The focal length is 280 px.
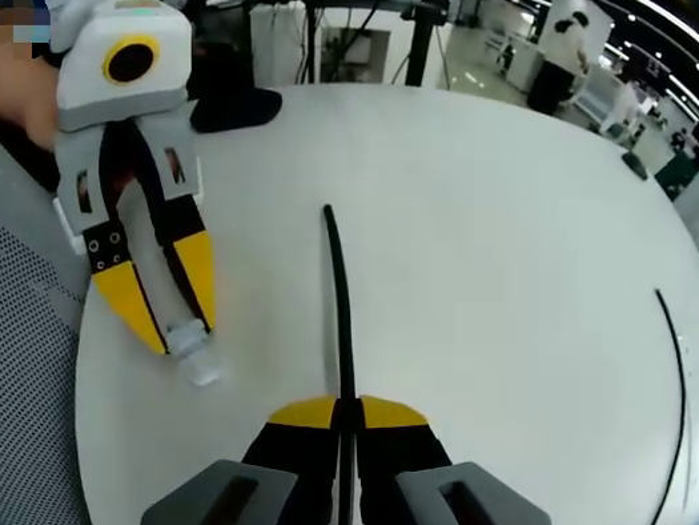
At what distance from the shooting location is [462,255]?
182 millimetres

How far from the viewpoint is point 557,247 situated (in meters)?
0.199

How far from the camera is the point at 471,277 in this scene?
0.567 ft

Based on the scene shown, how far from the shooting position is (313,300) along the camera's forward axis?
15.4 cm

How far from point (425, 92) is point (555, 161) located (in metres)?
0.207

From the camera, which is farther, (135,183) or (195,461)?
(135,183)

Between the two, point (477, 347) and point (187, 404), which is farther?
point (477, 347)

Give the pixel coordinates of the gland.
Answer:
[199,360]

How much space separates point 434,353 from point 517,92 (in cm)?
410.4

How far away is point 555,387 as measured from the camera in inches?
5.25

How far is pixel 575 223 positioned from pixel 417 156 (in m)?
0.185

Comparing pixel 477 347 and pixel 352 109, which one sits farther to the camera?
pixel 352 109

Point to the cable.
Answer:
(337, 291)

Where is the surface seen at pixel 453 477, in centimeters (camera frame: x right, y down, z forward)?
(2.5, 5.0, 4.9)

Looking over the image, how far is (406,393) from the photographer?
0.428ft

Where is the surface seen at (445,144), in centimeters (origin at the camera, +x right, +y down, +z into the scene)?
(9.9, -12.0, 25.9)

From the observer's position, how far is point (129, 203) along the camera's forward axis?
183 mm

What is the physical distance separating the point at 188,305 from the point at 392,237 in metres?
0.135

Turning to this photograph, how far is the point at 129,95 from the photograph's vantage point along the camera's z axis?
0.088 meters
